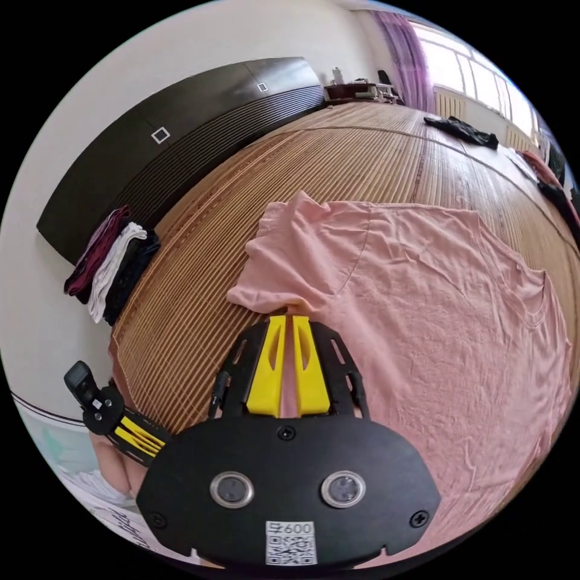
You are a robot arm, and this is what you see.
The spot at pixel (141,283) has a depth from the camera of 38.6 centimetres.
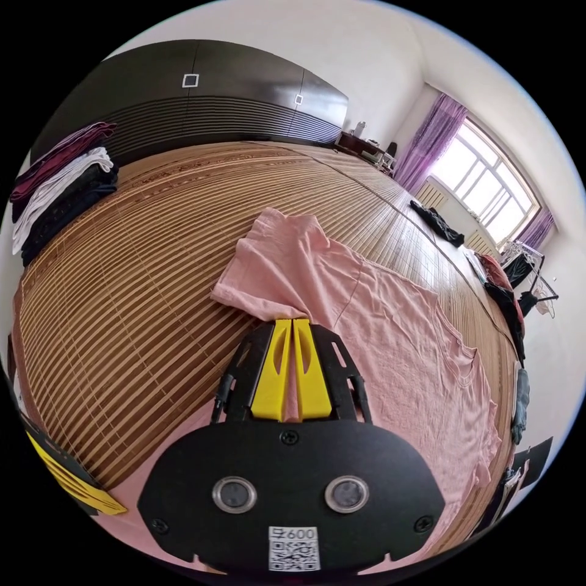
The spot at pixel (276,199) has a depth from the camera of 32.1 centimetres.
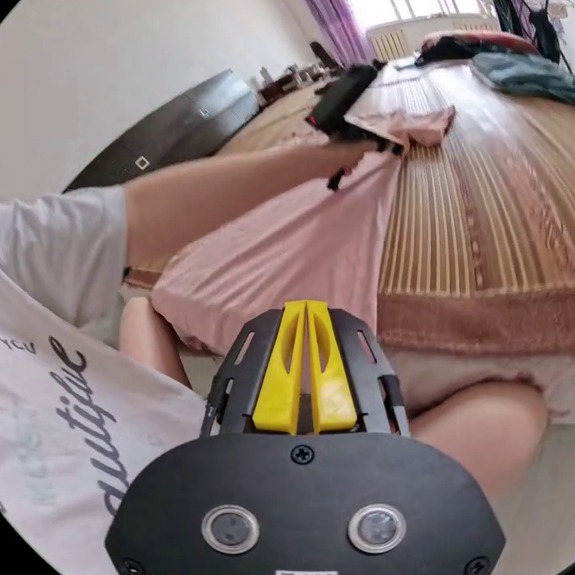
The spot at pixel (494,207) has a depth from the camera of 20.8 centimetres.
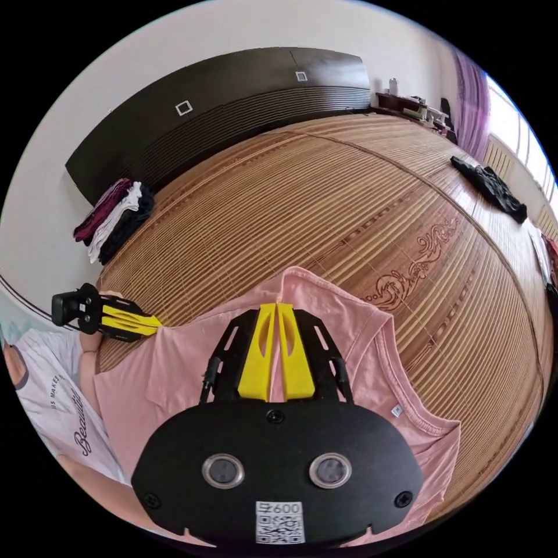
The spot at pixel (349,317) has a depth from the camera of 19.6 centimetres.
